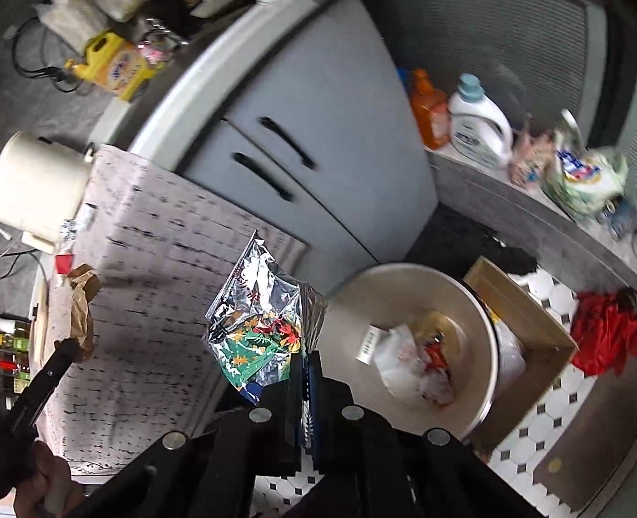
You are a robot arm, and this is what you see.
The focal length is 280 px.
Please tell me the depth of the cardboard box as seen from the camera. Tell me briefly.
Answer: Relative to the camera, the cardboard box sits at a depth of 59.6 centimetres.
